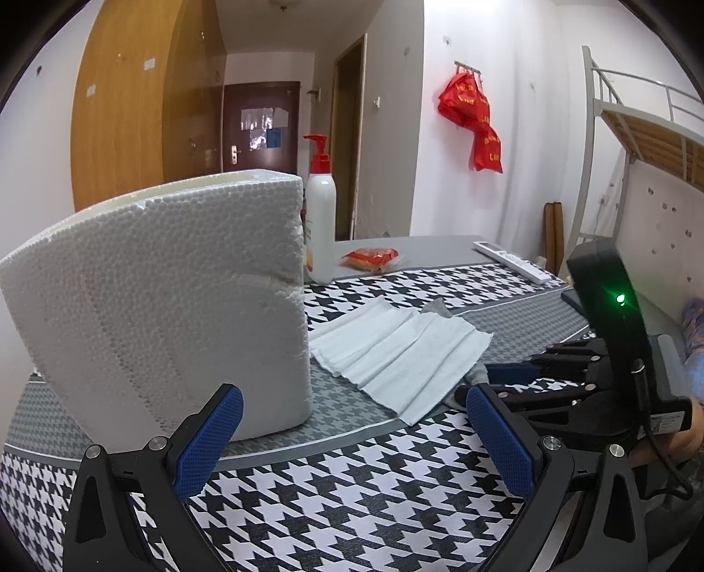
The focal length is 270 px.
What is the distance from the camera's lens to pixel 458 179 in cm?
135.3

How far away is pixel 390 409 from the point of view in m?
0.19

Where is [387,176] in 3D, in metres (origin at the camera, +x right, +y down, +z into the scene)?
(0.209, -0.806, 1.543)

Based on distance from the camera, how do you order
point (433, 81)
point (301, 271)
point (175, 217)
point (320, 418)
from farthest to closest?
point (433, 81) > point (320, 418) > point (301, 271) > point (175, 217)

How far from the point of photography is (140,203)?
0.07m

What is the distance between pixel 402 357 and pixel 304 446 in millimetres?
113

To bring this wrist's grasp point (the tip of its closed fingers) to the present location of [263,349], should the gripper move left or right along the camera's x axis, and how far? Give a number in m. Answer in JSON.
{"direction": "left", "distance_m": 0.046}

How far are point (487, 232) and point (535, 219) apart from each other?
0.61 metres

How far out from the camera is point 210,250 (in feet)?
0.32

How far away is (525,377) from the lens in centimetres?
17.9

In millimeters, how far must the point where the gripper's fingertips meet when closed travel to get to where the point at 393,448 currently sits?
77

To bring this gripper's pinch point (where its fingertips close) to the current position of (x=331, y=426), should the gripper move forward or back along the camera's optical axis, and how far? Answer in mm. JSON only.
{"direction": "forward", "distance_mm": 50}

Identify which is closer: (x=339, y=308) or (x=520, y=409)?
(x=520, y=409)

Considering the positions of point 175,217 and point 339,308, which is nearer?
point 175,217

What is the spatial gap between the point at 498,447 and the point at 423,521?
89mm

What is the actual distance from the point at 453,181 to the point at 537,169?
896 mm

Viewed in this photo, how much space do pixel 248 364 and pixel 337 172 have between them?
276.8cm

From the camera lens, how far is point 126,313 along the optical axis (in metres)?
0.09

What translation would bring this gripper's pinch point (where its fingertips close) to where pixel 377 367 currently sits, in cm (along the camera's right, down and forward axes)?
(2.0, 1.7, 9.4)

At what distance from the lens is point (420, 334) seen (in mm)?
253

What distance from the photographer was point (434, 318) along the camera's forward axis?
10.29 inches

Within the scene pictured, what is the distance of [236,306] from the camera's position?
11.3 centimetres

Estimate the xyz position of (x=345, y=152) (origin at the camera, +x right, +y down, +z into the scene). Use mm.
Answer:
(-88, -1554, 2420)

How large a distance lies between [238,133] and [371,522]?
3912 millimetres

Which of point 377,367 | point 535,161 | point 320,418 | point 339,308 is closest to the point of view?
point 320,418

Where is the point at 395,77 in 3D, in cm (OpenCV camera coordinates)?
(24.7, -137.7, 118.7)

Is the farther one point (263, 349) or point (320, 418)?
point (320, 418)
